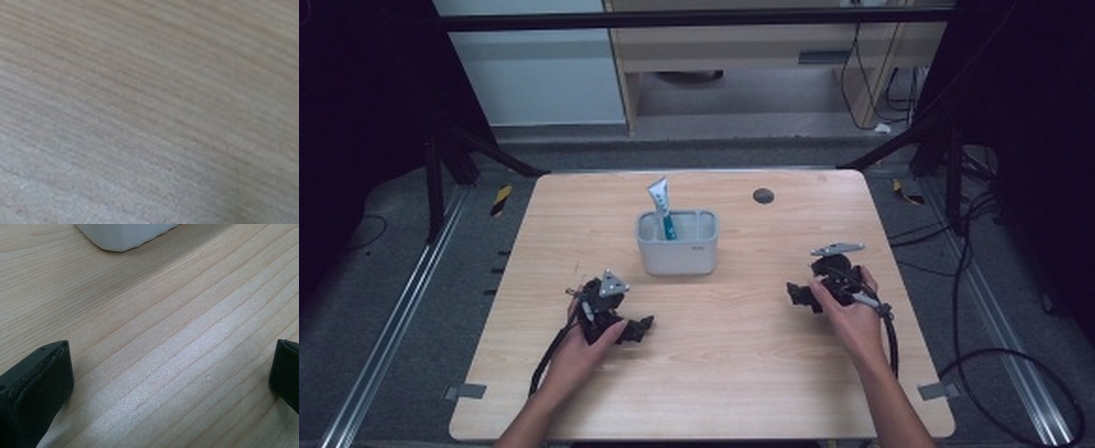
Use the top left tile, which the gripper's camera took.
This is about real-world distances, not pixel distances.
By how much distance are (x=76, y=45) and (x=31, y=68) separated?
0.045 feet

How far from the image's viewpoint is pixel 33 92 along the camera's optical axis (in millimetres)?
127

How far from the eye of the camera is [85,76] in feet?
0.431

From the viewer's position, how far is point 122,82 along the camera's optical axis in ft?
0.434

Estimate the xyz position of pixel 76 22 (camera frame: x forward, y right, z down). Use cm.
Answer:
(13.6, -2.0, -2.5)

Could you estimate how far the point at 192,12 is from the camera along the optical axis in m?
0.143

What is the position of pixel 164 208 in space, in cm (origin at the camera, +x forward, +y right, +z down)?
(12.3, 0.3, 2.3)

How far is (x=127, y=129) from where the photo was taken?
12.8 cm

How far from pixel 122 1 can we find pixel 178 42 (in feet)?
0.064

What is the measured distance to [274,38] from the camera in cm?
14.4

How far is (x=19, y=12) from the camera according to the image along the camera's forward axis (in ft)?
0.441

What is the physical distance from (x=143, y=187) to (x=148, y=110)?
0.064ft

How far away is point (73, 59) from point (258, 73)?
4.8cm

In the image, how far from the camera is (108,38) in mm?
136

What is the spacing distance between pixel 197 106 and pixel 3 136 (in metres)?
0.050

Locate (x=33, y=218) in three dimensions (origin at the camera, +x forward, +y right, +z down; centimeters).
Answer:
(11.7, -2.7, 2.5)

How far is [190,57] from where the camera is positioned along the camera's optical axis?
13.8 centimetres
